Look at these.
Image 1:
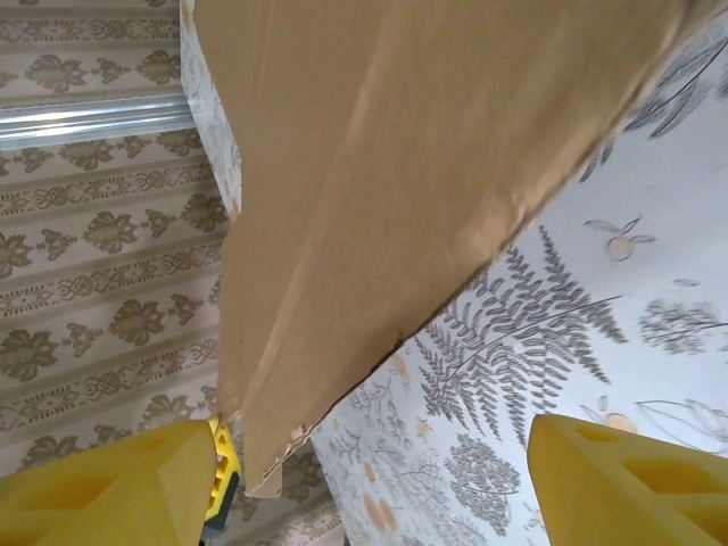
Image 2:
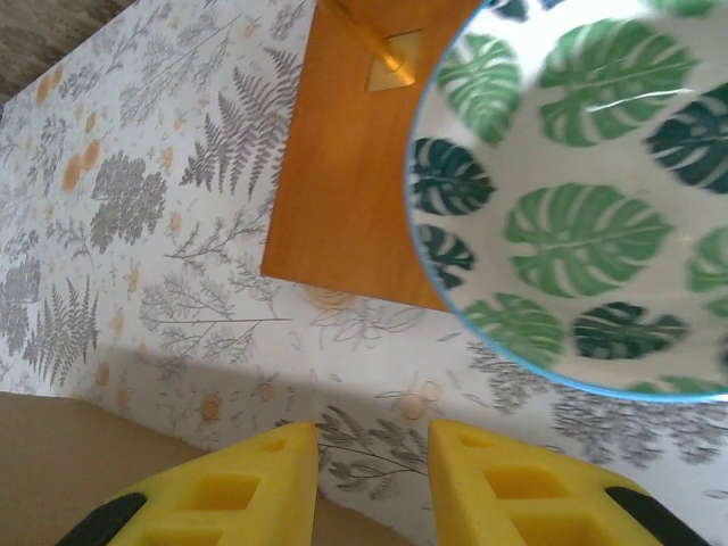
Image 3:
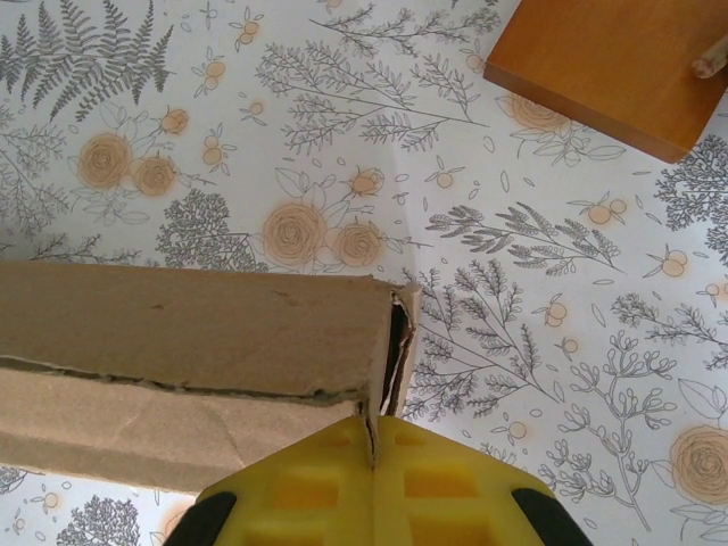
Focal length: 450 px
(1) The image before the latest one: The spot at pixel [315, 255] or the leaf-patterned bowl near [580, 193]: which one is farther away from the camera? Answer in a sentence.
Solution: As for the spot at pixel [315, 255] and the leaf-patterned bowl near [580, 193], the farther away is the spot at pixel [315, 255].
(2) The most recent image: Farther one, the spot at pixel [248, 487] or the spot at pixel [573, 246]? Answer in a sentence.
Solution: Ranking the spot at pixel [248, 487] and the spot at pixel [573, 246] by depth, the farther comes out as the spot at pixel [573, 246].
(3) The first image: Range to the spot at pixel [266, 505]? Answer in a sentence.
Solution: From where the picture was taken, the spot at pixel [266, 505] is about 0.598 metres away.
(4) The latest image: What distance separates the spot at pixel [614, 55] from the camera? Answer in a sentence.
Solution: The spot at pixel [614, 55] appears at a camera distance of 0.242 metres.
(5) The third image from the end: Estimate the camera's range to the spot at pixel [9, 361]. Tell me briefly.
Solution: The spot at pixel [9, 361] sits 0.552 metres from the camera.
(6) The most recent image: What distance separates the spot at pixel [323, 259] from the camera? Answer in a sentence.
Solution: Looking through the camera, the spot at pixel [323, 259] is about 0.272 metres away.
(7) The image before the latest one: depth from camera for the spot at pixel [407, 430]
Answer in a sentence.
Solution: The spot at pixel [407, 430] is at a depth of 0.186 metres.
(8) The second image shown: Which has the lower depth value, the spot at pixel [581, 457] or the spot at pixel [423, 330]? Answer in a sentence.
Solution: Of the spot at pixel [581, 457] and the spot at pixel [423, 330], the shallower in depth is the spot at pixel [581, 457].
